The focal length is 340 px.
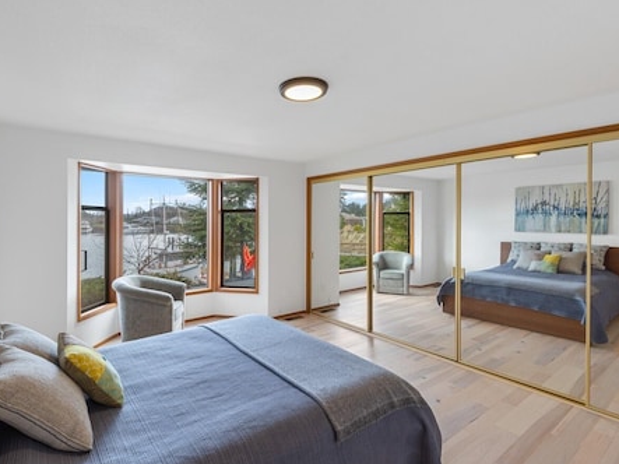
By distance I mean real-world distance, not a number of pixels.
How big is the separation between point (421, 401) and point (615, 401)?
6.18ft

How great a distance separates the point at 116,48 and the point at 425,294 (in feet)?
12.6

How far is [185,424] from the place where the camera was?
1.48m

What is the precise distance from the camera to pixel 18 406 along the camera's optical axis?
1147mm

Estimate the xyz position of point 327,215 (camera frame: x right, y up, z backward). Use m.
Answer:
(0.24, 0.26, -5.32)

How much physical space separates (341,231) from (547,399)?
2.88 m

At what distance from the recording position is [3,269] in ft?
9.52

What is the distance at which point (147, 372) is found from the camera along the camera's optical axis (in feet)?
6.35

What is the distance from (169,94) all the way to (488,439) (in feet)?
10.4

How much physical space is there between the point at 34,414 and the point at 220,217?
13.2 ft

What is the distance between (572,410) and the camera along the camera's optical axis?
289cm

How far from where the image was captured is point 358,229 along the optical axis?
15.8ft

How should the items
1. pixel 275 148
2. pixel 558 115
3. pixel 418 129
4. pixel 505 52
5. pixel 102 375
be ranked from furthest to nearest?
1. pixel 275 148
2. pixel 418 129
3. pixel 558 115
4. pixel 505 52
5. pixel 102 375

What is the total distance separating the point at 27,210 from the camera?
300 centimetres

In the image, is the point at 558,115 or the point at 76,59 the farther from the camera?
the point at 558,115

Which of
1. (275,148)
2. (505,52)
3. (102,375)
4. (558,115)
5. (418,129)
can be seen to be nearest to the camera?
(102,375)

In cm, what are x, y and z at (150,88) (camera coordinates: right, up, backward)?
(-109, 98, -217)

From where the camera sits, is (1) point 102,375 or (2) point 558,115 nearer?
(1) point 102,375

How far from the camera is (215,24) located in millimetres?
1487

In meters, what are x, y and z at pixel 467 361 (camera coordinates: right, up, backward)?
(1.53, -1.27, -3.65)

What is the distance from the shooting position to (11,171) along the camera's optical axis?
2900mm

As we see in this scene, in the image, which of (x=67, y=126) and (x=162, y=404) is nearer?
(x=162, y=404)

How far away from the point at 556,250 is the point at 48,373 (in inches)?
144
